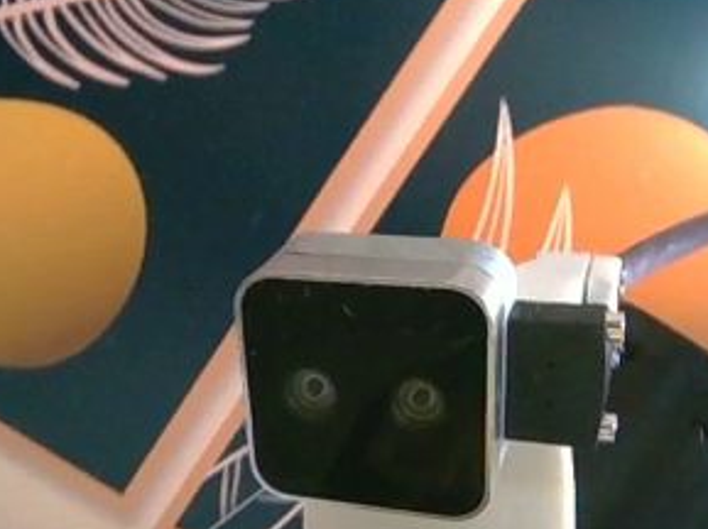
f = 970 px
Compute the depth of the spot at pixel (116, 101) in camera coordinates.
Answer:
630 millimeters
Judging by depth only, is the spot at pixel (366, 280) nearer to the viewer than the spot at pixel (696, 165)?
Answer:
yep
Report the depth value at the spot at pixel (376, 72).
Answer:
636 millimeters
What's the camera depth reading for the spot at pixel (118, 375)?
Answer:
650 millimeters
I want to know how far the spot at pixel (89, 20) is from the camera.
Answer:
624 millimeters
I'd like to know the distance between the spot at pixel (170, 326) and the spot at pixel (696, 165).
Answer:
366 millimeters
